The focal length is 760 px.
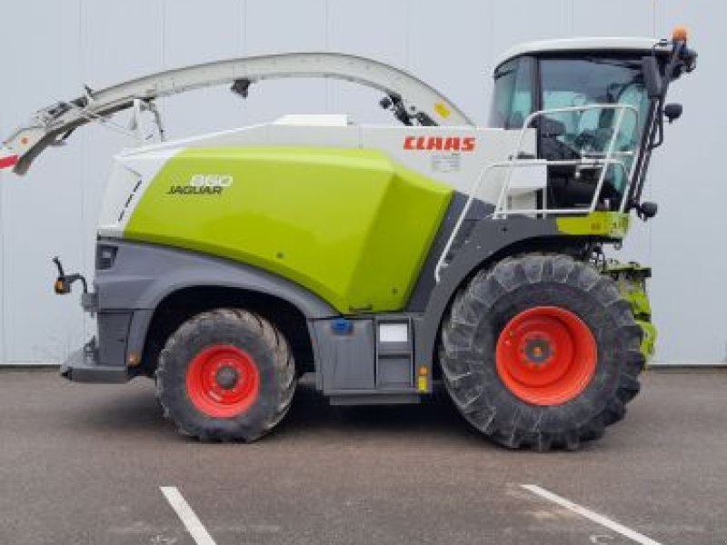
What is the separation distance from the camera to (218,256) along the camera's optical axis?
5543 mm

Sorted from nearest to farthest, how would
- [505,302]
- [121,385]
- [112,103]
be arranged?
1. [505,302]
2. [112,103]
3. [121,385]

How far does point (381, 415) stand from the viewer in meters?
6.52

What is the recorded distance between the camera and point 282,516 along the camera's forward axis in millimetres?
4031

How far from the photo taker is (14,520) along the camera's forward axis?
3.99 meters

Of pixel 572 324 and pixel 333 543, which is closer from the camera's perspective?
pixel 333 543

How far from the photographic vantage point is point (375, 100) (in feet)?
28.5

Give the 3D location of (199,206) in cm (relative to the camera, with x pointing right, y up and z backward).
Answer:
(-119, 48, -550)

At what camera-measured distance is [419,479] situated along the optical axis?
15.5ft

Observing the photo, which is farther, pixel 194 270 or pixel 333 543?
pixel 194 270

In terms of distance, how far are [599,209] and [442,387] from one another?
2220 millimetres

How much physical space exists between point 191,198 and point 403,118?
6.58 ft

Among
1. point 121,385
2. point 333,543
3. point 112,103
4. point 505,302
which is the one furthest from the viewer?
point 121,385

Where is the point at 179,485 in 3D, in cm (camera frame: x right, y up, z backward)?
(-111, -128, -456)

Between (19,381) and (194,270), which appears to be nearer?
(194,270)

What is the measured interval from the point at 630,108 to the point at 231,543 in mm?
3935

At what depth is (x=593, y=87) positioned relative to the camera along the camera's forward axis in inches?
226

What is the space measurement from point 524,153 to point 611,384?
1793 mm

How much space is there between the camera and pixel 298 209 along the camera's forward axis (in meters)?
5.46

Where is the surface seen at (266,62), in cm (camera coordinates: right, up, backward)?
(-80, 174, -627)

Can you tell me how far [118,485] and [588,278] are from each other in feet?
11.1

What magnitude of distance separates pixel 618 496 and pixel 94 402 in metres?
4.76

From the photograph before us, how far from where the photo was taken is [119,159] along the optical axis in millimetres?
5707
